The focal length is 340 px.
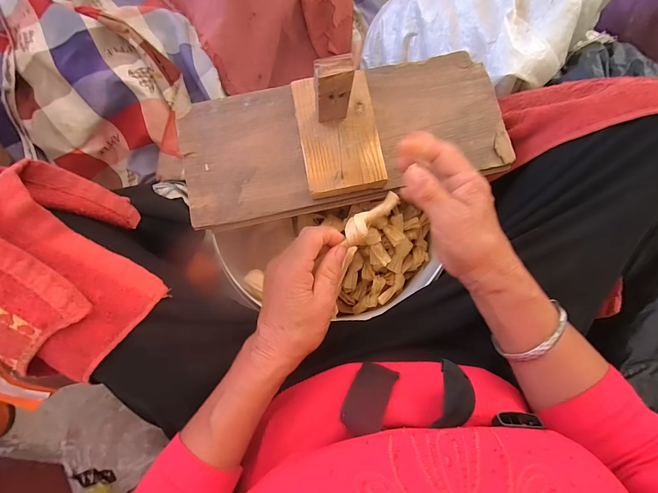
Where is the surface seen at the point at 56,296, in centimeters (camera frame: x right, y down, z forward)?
(-22.4, 4.1, 27.8)

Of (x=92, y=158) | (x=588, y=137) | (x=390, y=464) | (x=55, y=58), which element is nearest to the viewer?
(x=390, y=464)

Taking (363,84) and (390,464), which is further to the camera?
(363,84)

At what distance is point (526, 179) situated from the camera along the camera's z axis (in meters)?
0.397

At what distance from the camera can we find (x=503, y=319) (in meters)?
0.286

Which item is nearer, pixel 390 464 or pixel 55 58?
pixel 390 464

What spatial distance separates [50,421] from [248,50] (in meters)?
0.814

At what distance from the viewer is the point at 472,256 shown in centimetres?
27.1

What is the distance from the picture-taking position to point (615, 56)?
0.480m

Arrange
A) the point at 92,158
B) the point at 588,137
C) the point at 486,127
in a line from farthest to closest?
the point at 92,158
the point at 486,127
the point at 588,137

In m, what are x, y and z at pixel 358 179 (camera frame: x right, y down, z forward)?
(0.033, -0.076, 0.380)

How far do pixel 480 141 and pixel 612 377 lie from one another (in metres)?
0.272

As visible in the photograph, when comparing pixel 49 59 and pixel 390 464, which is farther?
pixel 49 59

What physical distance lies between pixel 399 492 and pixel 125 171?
0.725 meters

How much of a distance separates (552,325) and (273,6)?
66.6cm

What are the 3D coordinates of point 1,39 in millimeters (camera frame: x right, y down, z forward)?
(-576, -364, 594)

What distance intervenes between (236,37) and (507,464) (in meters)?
0.689

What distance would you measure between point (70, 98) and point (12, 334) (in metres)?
0.473

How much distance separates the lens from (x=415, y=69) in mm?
426

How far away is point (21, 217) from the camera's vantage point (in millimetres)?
272

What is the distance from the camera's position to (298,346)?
28.2 cm

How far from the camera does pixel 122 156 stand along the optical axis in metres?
0.663

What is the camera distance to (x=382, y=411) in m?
0.261
